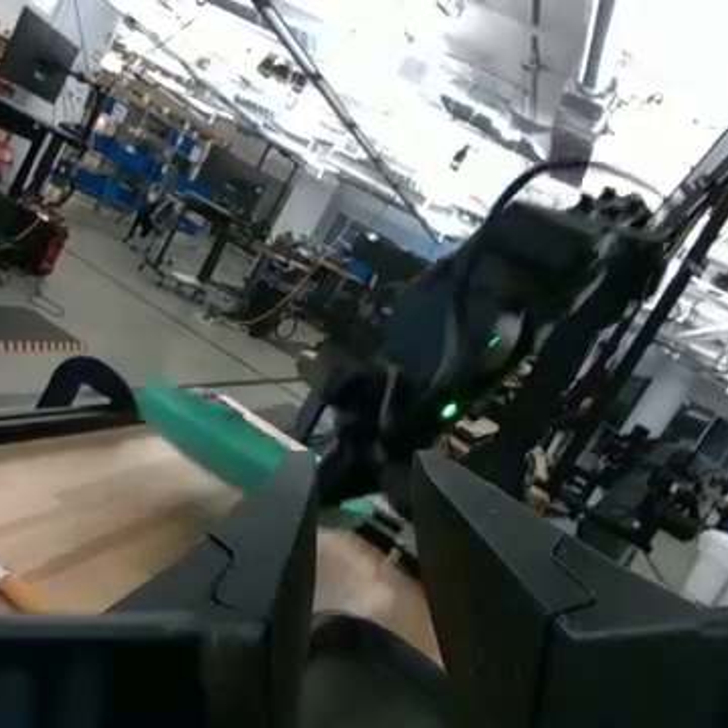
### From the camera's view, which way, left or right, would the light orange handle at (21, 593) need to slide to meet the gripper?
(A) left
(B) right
B

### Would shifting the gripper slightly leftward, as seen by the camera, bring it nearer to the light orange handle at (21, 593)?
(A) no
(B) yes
B

